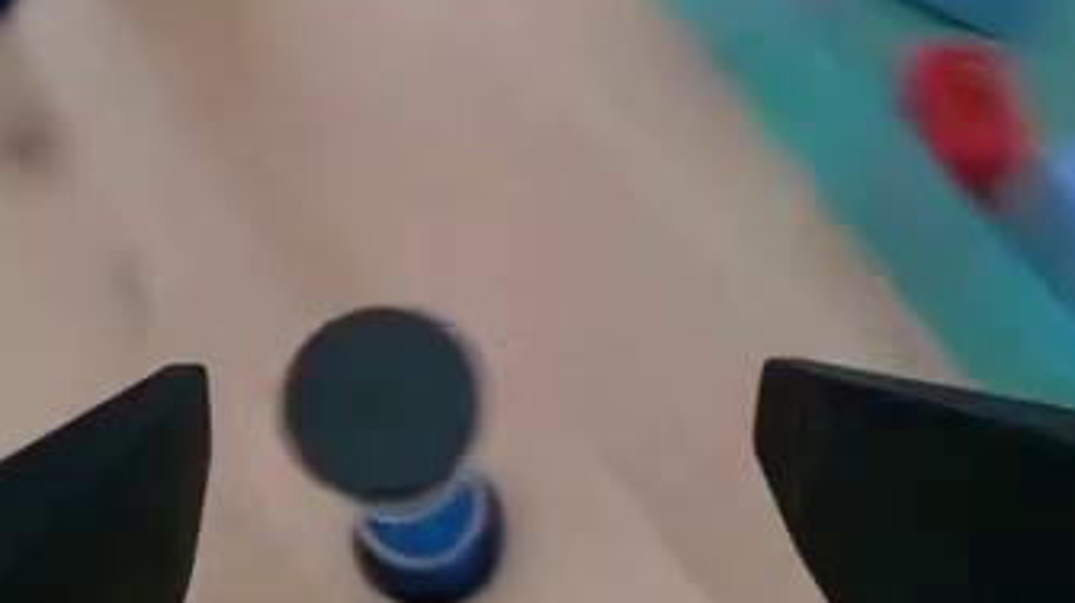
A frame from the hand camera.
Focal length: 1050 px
Suppose a calibration error shifted a marker from the red plug block at (x=964, y=110) to the black round cap at (x=380, y=386). In which direction is the shift, left or right? -> left
If the red plug block at (x=964, y=110) were in the middle of the frame, which direction, right or left, would the camera turn to put the black round cap at (x=380, y=386) there instead? -> left
